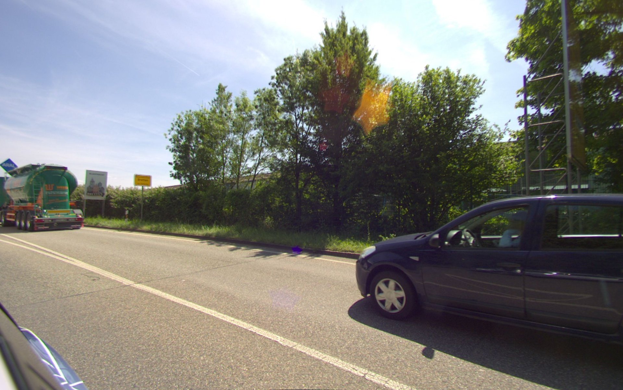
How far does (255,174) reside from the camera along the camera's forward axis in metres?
21.3

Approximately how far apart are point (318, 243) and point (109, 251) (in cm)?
675

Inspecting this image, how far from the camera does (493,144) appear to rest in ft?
35.9

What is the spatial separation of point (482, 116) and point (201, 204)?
15646mm

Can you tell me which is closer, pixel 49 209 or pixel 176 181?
pixel 49 209

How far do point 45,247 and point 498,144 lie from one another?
16.0 m

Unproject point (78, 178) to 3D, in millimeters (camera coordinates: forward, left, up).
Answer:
(18893, 13353, 881)

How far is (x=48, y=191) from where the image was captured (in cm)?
1771

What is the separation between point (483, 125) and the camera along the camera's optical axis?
10.3 metres

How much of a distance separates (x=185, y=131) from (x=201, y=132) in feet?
3.85

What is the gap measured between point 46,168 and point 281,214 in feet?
43.4

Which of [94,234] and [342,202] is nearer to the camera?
[342,202]

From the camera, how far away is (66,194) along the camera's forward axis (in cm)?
1815

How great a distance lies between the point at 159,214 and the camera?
21471mm

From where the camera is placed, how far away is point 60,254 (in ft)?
32.3

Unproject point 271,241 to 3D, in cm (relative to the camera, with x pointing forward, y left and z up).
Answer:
(1085, 119, -154)

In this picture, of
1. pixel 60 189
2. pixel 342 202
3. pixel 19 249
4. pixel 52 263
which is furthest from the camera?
pixel 60 189

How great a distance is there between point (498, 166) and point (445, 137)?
260 centimetres

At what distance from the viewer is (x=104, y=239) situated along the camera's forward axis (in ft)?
48.5

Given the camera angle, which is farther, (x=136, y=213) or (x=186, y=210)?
(x=136, y=213)

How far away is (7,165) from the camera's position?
46.1 meters

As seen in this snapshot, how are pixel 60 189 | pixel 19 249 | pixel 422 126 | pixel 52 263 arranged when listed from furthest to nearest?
pixel 60 189 → pixel 19 249 → pixel 422 126 → pixel 52 263

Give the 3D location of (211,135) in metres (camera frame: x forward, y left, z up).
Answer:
(18.79, 5.51, 3.32)
